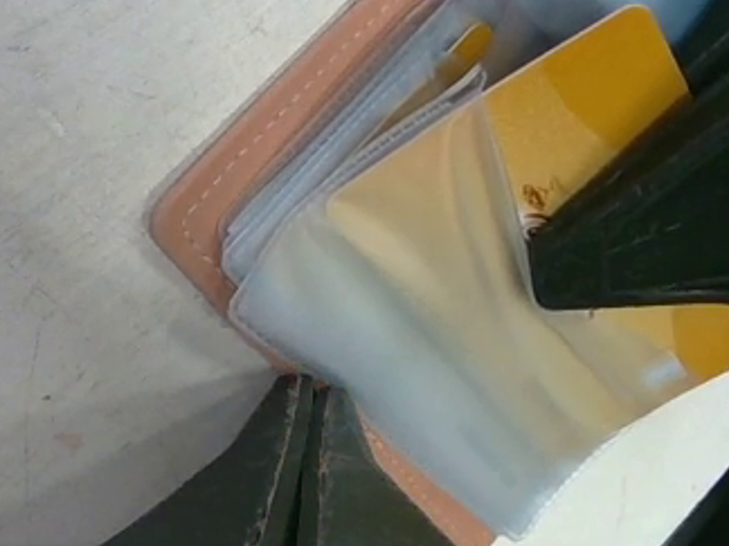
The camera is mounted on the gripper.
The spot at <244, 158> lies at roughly 13.6 cm from the camera.
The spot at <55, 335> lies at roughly 12.6 cm from the camera.
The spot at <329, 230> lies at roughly 13.8 cm from the camera.
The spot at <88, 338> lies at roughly 12.9 cm from the camera.
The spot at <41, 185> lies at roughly 12.1 cm from the camera.
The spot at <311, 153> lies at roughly 13.8 cm from the camera.
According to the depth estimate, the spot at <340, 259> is 14.0 cm from the camera.
